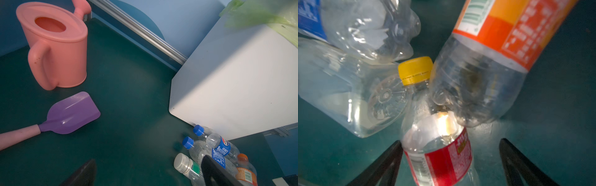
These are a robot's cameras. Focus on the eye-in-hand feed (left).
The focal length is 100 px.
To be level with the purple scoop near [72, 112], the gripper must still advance 122 millimeters.
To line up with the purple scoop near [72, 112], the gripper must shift left.
